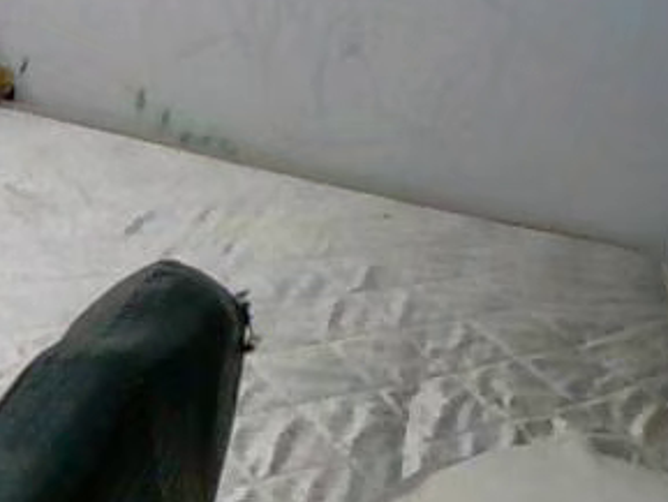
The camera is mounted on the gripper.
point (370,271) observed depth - 114.6 centimeters.
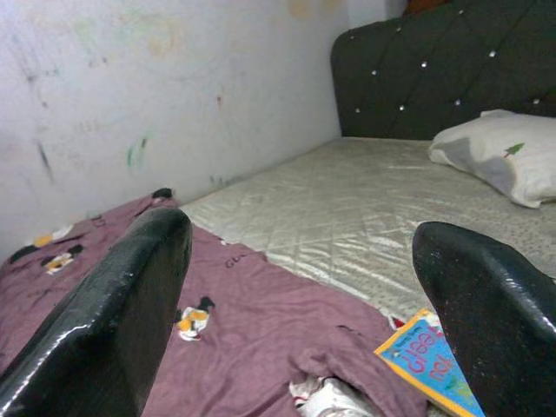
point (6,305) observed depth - 96.4 centimeters.
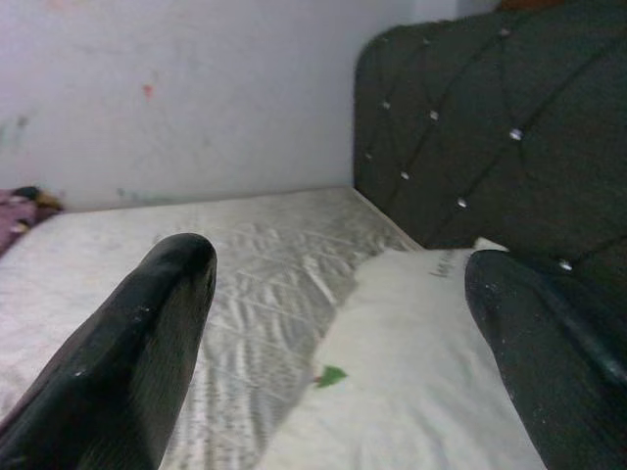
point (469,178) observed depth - 83.2 centimeters.
